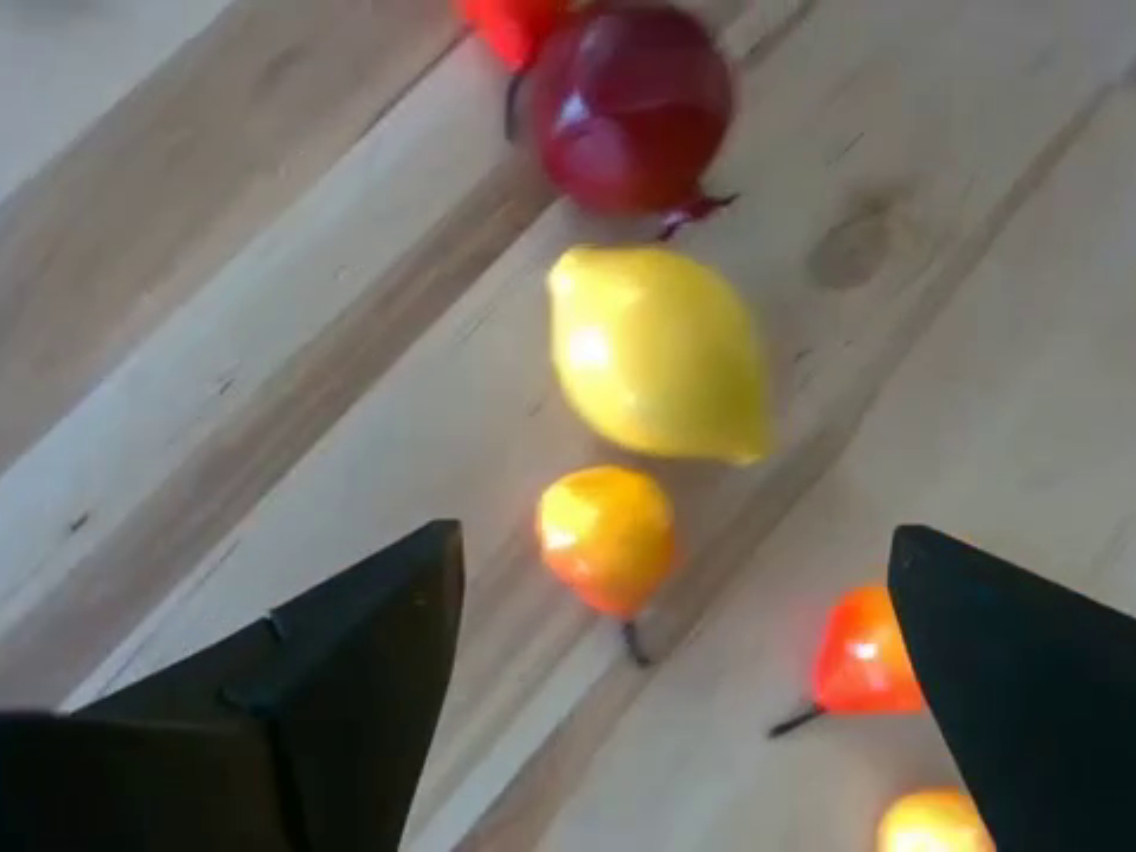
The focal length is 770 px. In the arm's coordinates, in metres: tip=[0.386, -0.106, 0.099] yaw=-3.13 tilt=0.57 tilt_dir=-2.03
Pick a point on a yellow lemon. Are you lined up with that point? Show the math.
Yellow lemon: pixel (659, 356)
Where the gripper would land: (577, 560)
Offset right in the picture ≈ 0.013 m
Offset up in the picture ≈ 0.042 m
Picture right, in the arm's axes = (cos(yaw), sin(yaw)) = (cos(-3.13), sin(-3.13)) = (-1.000, -0.012)
Picture up, in the arm's axes = (-sin(yaw), cos(yaw)) = (0.012, -1.000)
Move = offset right × picture right + offset up × picture up = 0.013 × (-1.000, -0.012) + 0.042 × (0.012, -1.000) = (-0.012, -0.042) m
New position = tip + move = (0.386, -0.106) + (-0.012, -0.042) = (0.374, -0.148) m
Length of the move = √((-0.012)² + (-0.042)²) = 0.044 m
Lined up (within 0.02 m)? 0.044 ≥ 0.02, so no
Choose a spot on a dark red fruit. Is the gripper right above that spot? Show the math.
Dark red fruit: pixel (633, 107)
Where the gripper would land: (577, 560)
Offset right in the picture ≈ 0.005 m
Offset up in the picture ≈ 0.091 m
Picture right, in the arm's axes = (cos(yaw), sin(yaw)) = (cos(-3.13), sin(-3.13)) = (-1.000, -0.012)
Picture up, in the arm's axes = (-sin(yaw), cos(yaw)) = (0.012, -1.000)
Move = offset right × picture right + offset up × picture up = 0.005 × (-1.000, -0.012) + 0.091 × (0.012, -1.000) = (-0.004, -0.091) m
New position = tip + move = (0.386, -0.106) + (-0.004, -0.091) = (0.382, -0.197) m
Length of the move = √((-0.004)² + (-0.091)²) = 0.091 m
Lined up (within 0.02 m)? 0.091 ≥ 0.02, so no
